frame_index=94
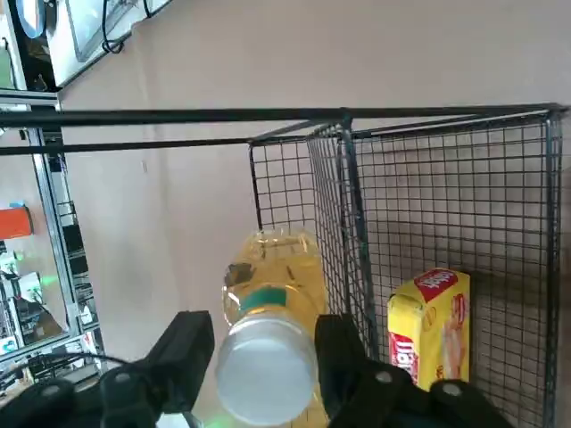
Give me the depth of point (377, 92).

37.1 cm

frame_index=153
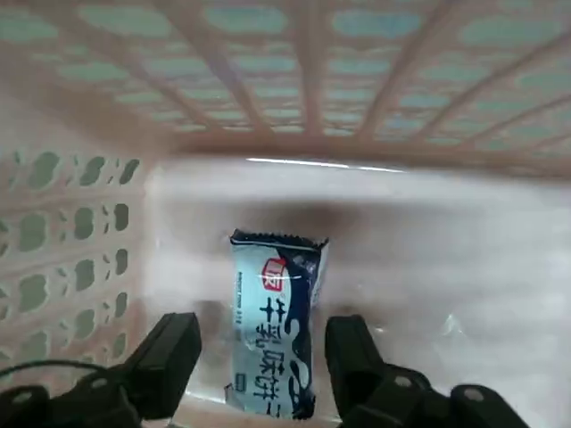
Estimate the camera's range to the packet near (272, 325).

16.5 cm

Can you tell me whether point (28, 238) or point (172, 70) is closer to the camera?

point (172, 70)

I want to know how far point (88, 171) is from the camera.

13.6 cm

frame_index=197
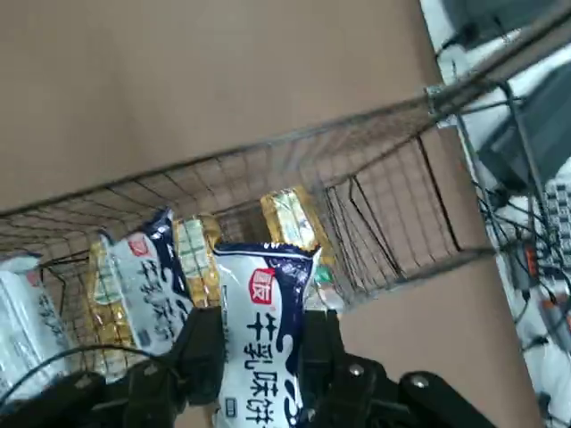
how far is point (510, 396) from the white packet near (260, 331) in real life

72.9 cm

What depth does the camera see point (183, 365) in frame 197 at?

10.4 cm

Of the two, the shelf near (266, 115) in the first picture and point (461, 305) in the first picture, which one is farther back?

point (461, 305) in the first picture

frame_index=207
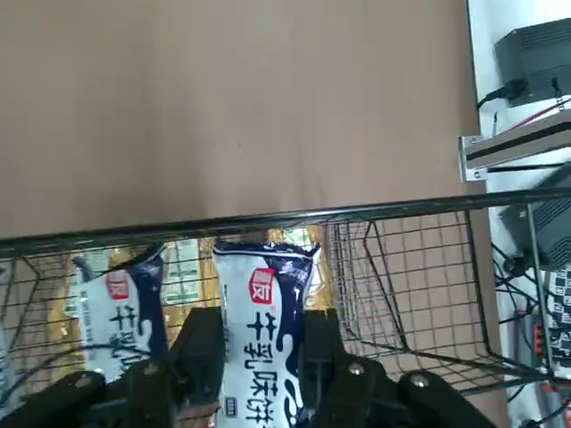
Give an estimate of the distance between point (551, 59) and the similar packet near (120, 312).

74.9 cm

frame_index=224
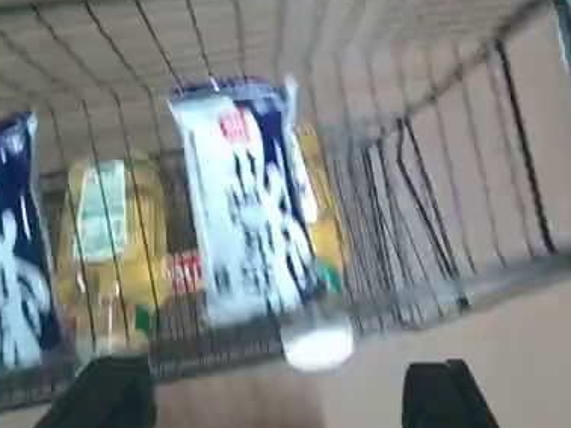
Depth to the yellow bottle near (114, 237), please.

35.7 cm

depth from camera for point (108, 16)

58.2 cm

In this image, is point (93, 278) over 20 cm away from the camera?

yes

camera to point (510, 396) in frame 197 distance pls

63.6 cm

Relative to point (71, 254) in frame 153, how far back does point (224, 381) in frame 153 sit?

5.4 cm

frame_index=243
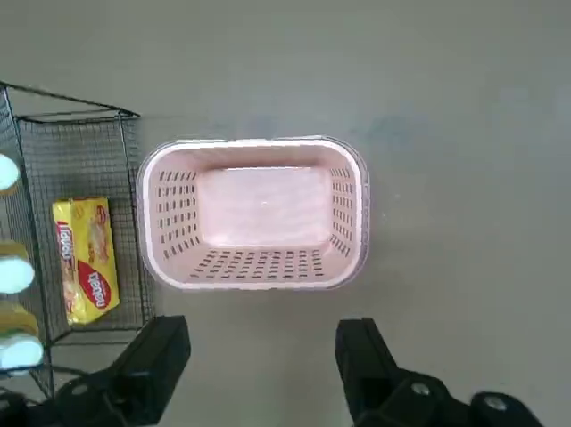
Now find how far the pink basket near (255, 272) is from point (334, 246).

14.0 cm

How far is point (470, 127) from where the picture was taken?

58.9 cm

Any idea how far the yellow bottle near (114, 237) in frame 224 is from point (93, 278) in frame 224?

2.7 cm

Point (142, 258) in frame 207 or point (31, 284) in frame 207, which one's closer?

point (142, 258) in frame 207

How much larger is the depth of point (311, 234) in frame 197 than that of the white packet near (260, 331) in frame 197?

25.5 cm

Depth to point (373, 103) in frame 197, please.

63.2 cm

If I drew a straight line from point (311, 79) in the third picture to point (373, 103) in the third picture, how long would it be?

12.4 cm

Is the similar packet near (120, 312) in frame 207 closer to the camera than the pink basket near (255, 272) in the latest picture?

yes

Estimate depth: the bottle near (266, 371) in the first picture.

11.5 cm

